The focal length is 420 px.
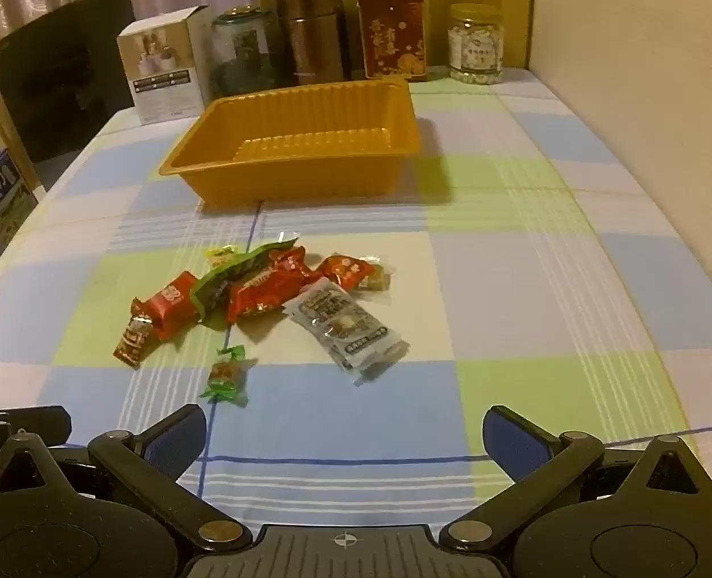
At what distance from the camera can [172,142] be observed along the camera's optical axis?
23.35 inches

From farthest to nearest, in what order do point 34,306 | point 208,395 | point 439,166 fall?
1. point 439,166
2. point 34,306
3. point 208,395

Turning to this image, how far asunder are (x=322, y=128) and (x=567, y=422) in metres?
0.473

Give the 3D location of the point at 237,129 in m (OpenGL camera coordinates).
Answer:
(-0.166, 0.226, -0.556)

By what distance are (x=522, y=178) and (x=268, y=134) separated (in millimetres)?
344

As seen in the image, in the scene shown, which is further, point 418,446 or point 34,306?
point 34,306

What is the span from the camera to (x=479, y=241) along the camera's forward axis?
1.254ft

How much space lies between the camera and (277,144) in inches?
21.71

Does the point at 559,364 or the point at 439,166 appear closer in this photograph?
the point at 559,364

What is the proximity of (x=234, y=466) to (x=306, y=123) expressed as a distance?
1.498 feet

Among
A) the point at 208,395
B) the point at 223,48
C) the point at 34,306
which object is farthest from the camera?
the point at 223,48

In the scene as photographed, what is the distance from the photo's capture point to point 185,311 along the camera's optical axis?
33.0 centimetres

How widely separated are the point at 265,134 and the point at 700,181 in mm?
553

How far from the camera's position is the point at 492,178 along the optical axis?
17.92 inches

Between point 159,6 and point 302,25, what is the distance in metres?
1.124

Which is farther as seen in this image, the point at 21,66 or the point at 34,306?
the point at 21,66

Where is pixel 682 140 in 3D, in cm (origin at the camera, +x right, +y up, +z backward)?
(36.2, 16.9, -34.6)

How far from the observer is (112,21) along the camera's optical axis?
0.762 m

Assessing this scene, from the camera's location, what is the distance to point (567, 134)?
1.734 feet

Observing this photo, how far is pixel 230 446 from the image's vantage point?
0.261 metres

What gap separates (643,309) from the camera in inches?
12.22

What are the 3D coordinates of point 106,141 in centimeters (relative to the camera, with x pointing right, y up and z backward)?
(-45.2, 27.5, -64.6)

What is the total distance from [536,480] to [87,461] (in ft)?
0.289
